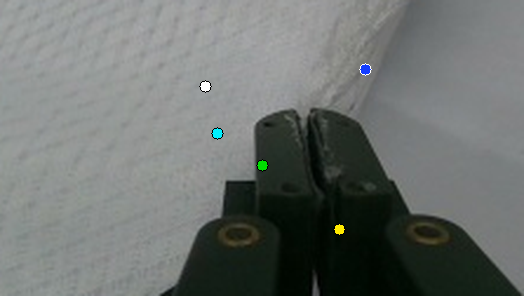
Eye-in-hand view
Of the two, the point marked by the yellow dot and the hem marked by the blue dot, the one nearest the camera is the point marked by the yellow dot.
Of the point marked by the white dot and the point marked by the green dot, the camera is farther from the point marked by the white dot.
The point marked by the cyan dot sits 11 centimeters from the camera.
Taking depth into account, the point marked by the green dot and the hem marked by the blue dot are 4 centimeters apart.
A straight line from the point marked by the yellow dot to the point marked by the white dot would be 6 centimeters long.
